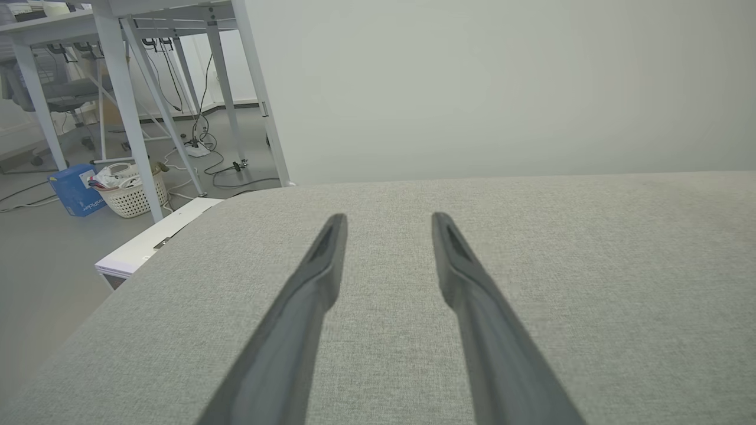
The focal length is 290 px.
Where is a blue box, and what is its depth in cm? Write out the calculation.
Position in the image: (74, 189)
Edge pixels: (68, 167), (90, 213)
Size in the image = sqrt((90 - 68)^2 + (213 - 167)^2) = 51 px
Physical size ≈ 22.5 cm
Depth = focal length * physical size / size in the image = 290 * 22.5 / 51 = 127.9 cm
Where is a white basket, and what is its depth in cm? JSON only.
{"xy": [127, 192], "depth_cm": 115.8}
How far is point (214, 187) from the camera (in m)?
1.415
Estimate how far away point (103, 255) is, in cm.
101.6
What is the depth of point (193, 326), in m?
0.258
